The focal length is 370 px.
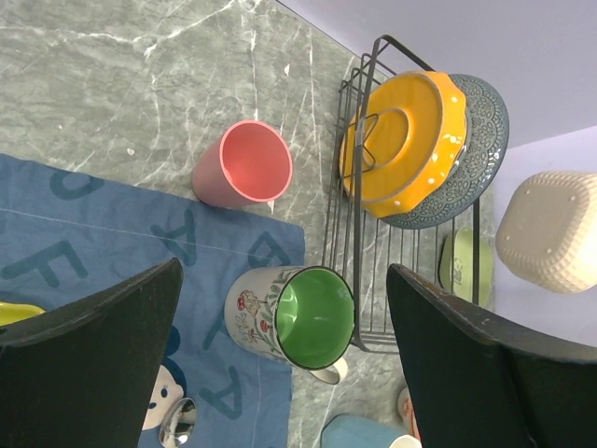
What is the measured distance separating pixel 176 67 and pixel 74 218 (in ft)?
0.674

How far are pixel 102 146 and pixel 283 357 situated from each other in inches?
10.73

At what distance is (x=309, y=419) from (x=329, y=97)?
45.9 cm

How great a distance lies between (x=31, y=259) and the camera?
30.9 cm

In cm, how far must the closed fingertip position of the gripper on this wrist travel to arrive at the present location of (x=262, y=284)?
22.7

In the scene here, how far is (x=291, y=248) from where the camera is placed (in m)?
0.479

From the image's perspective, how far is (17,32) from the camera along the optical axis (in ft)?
1.080

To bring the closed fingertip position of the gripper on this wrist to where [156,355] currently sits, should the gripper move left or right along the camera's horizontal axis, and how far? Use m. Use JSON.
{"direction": "left", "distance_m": 0.042}

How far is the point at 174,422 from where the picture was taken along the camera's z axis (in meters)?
0.356

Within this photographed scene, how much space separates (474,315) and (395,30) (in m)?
0.591

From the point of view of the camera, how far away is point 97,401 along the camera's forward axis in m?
0.089

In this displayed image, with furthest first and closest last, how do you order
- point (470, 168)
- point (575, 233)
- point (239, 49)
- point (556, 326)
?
point (556, 326) > point (239, 49) > point (470, 168) > point (575, 233)

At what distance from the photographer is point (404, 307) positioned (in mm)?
122

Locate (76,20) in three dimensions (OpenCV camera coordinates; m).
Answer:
(-0.220, -0.205, 0.359)

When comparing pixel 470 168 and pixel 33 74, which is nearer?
pixel 33 74

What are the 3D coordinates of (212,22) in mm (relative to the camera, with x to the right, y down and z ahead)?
(-106, -254, 451)

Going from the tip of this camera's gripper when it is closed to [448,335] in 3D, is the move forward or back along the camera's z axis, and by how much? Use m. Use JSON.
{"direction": "back", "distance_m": 0.062}

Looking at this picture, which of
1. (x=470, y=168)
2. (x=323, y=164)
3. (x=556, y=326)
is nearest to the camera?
(x=470, y=168)

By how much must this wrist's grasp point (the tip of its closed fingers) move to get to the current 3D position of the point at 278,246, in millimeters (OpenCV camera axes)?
(-18, 8, 318)

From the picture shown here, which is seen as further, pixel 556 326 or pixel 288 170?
pixel 556 326

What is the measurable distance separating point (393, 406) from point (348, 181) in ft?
1.179

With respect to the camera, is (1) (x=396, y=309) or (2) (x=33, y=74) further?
(2) (x=33, y=74)

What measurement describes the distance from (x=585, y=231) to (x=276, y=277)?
1.013 feet

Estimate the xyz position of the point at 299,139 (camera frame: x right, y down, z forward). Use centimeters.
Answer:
(0.4, -12.3, 51.6)

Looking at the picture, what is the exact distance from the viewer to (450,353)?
0.283ft

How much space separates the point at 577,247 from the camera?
1.180 feet

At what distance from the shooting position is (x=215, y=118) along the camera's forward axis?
1.445ft
